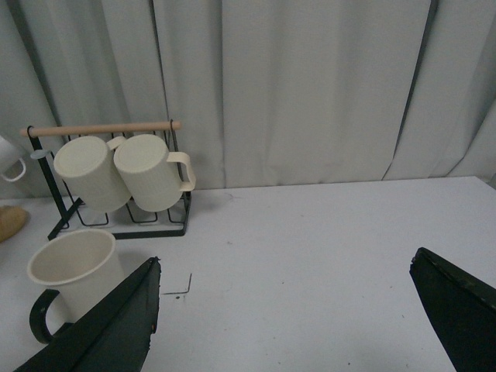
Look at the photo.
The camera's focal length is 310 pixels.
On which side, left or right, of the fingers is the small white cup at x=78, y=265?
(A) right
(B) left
B
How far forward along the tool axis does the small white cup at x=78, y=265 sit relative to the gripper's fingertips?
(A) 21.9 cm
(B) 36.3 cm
A
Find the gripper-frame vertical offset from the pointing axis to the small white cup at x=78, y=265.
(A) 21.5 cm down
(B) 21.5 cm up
A
